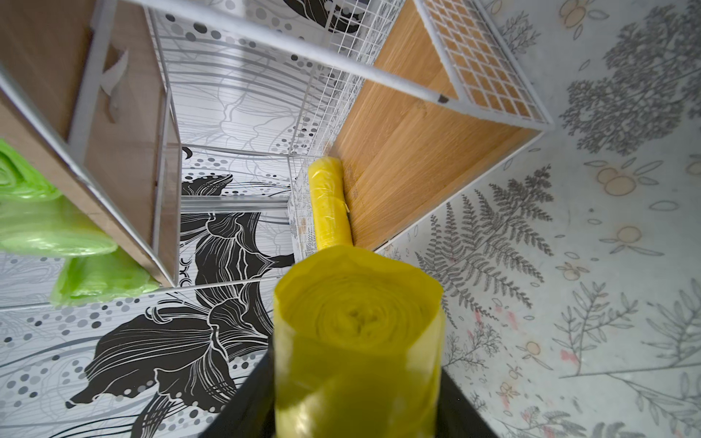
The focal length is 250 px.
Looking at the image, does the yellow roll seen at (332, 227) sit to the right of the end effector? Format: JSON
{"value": false}
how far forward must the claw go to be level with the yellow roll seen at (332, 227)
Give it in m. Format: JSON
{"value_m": 0.245}
